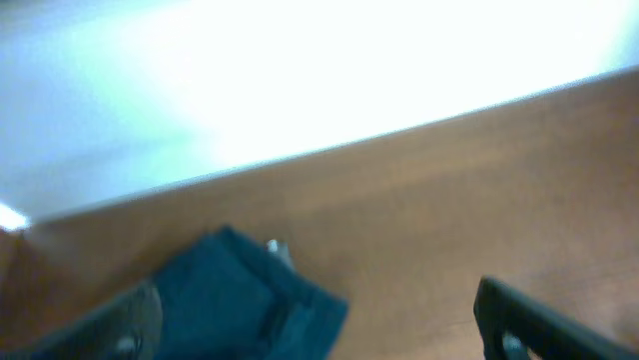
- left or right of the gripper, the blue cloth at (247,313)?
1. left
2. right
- 1.
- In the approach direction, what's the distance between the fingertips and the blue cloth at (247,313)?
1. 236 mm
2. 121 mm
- 1.
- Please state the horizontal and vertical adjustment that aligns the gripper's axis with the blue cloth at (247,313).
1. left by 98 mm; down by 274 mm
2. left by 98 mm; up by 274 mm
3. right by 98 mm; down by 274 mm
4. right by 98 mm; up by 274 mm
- 1.
